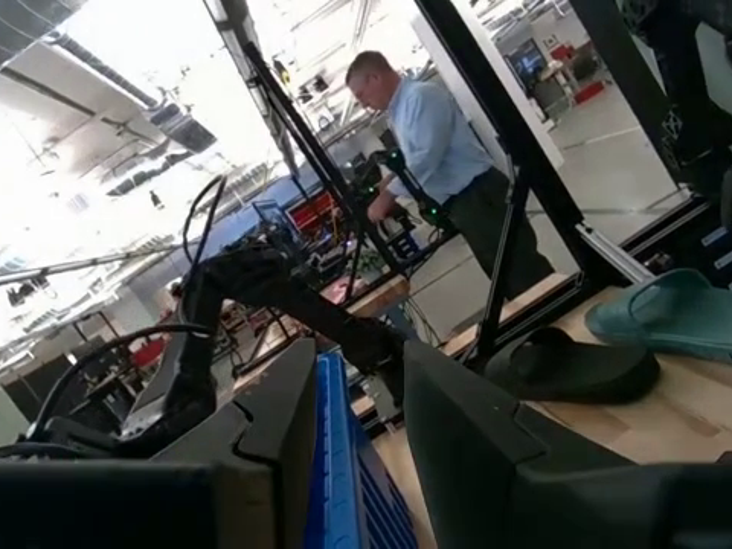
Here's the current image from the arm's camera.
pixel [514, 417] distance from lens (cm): 7.2
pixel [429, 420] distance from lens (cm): 8.7
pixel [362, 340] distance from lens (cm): 80.0
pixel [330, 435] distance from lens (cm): 43.0
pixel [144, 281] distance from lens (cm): 570.4
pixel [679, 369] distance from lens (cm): 55.7
